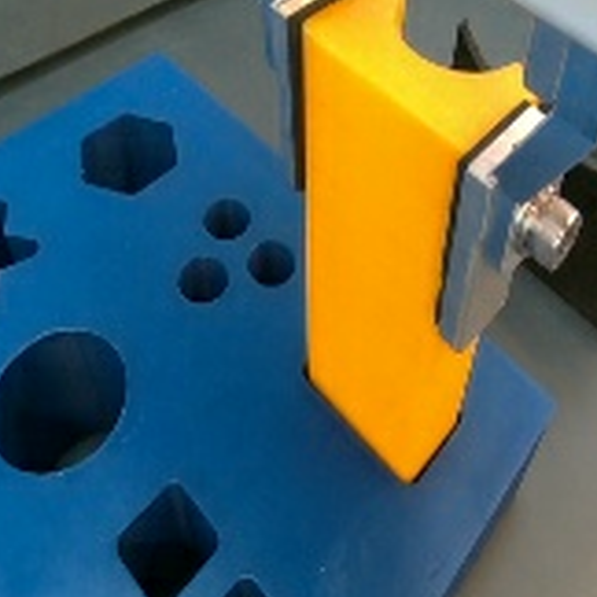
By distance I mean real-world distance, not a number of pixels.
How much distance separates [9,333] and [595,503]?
0.233m

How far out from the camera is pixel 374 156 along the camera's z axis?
0.411ft

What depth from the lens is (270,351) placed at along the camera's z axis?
20.6cm

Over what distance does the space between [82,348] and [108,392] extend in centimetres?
2.0

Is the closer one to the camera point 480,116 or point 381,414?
point 480,116

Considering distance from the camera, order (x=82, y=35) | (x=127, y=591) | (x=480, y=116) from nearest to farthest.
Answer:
1. (x=480, y=116)
2. (x=127, y=591)
3. (x=82, y=35)

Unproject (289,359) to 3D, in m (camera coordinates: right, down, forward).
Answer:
(-0.003, 0.016, 0.204)

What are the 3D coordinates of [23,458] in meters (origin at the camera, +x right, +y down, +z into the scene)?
(-0.099, 0.044, 0.216)

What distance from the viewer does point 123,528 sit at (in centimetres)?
17.2

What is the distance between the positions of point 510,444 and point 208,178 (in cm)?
14.8

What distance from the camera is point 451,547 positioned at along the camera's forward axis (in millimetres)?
168

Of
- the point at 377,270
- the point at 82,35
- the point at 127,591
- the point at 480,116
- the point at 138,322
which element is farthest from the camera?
the point at 82,35

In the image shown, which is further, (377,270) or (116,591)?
(116,591)

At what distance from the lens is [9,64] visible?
36.3 centimetres

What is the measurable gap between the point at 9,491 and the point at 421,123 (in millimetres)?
146

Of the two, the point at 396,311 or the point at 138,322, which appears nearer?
the point at 396,311

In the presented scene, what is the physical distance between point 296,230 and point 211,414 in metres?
0.073

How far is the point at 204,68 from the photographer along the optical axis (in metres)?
0.386

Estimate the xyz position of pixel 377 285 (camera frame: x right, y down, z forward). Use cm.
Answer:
(2.0, -0.2, 14.3)

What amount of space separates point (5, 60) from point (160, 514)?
0.271 metres

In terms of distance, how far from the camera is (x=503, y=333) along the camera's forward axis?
277mm

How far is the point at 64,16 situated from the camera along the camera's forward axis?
37.8 centimetres

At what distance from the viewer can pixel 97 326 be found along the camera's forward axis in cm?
21.1
